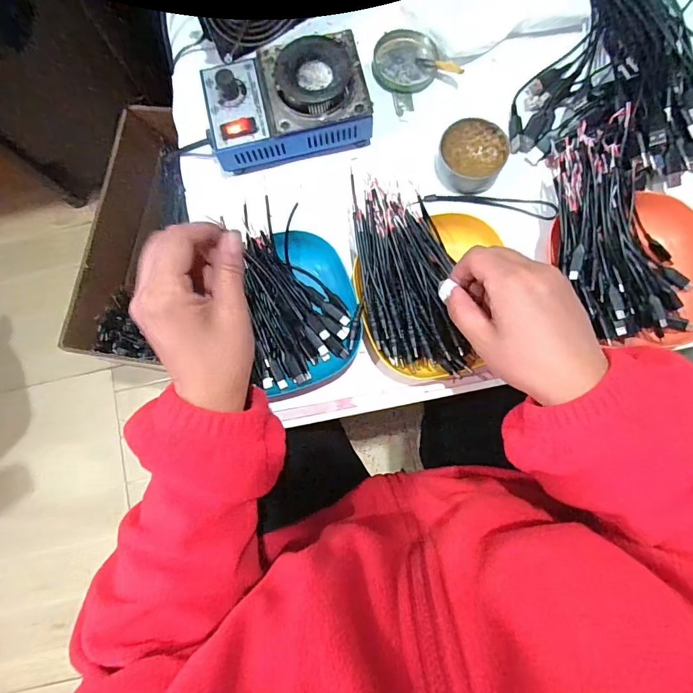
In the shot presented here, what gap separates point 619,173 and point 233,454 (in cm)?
38.7

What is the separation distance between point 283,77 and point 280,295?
0.191 m

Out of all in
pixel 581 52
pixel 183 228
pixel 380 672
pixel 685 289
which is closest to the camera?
pixel 380 672

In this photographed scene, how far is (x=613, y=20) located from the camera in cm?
41.9

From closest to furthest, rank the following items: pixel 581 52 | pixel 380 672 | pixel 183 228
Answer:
pixel 380 672 < pixel 183 228 < pixel 581 52

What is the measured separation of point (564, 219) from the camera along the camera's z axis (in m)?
0.371

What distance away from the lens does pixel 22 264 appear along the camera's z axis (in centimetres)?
96.3

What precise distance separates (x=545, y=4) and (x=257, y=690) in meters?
0.609

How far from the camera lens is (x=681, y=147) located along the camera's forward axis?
390 millimetres

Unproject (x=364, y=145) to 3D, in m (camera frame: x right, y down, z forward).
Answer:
(0.018, -0.201, 0.430)

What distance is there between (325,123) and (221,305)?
0.223 meters

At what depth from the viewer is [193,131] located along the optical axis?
45.2 centimetres

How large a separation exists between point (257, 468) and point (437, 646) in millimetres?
146

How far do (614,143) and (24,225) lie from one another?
111.3 centimetres

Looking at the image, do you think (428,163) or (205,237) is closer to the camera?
(205,237)

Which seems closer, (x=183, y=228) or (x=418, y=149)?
(x=183, y=228)

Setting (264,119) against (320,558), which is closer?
(320,558)

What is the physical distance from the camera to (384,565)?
26.9 centimetres

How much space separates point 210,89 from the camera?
401mm

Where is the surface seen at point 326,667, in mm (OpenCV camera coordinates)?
(-9, 149, 199)

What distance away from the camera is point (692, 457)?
0.258 meters

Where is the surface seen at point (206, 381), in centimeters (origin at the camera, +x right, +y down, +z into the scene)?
(-8.8, 2.2, 26.9)

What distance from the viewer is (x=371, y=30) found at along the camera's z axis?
17.66 inches
